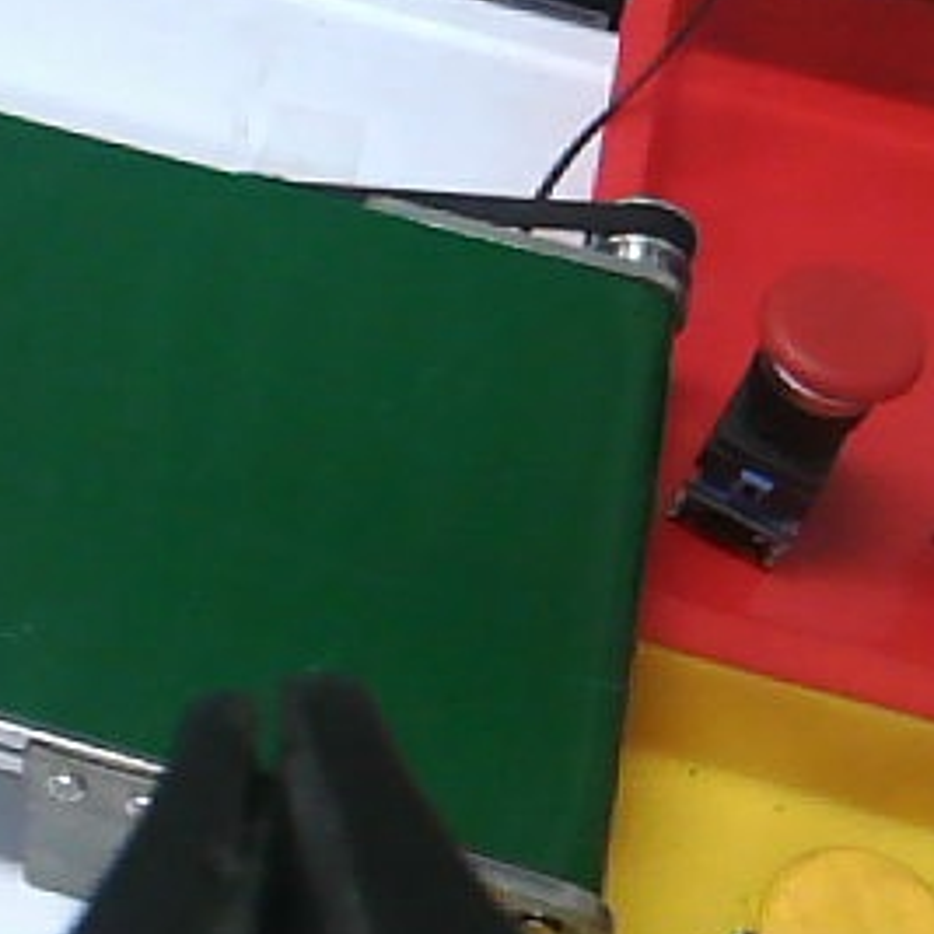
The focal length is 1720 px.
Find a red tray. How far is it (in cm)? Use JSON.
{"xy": [855, 113], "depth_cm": 54.2}
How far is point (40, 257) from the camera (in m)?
0.39
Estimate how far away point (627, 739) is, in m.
0.41
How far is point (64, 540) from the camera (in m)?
0.35
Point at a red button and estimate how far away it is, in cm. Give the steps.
Position in the image: (841, 327)
Endpoints: (760, 339), (925, 339)
Size in the image = 925 - 760 = 165 px
True size ≈ 3.7 cm
Depth = focal length * true size / size in the image = 1720 * 3.7 / 165 = 38.6 cm
